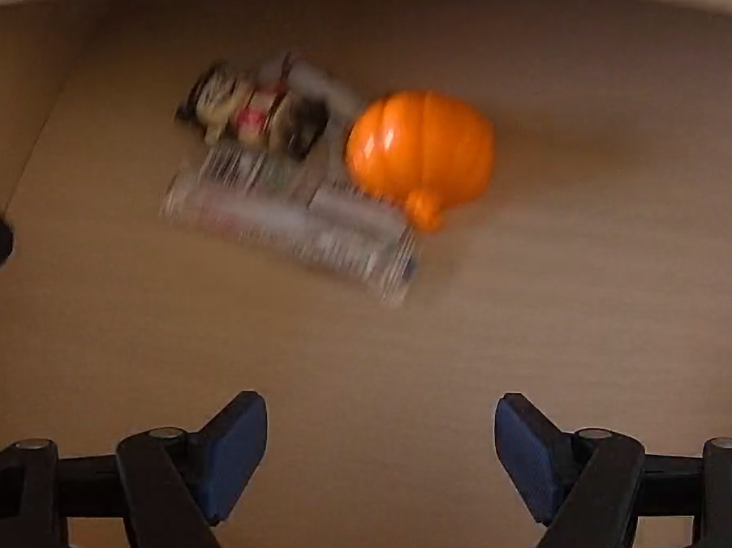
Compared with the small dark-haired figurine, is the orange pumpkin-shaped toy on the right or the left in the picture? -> right
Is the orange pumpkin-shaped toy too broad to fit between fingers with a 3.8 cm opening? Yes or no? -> yes
